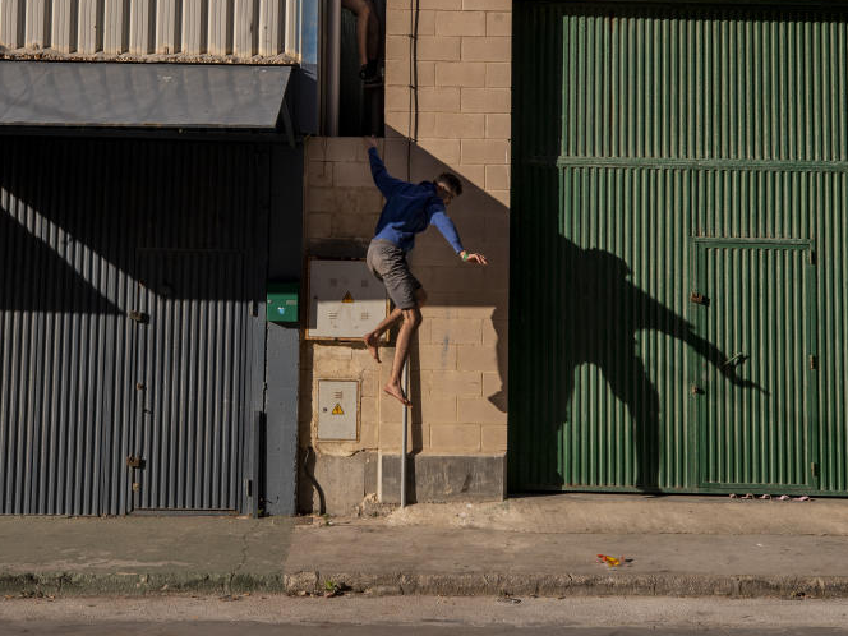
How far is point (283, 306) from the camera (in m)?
8.438
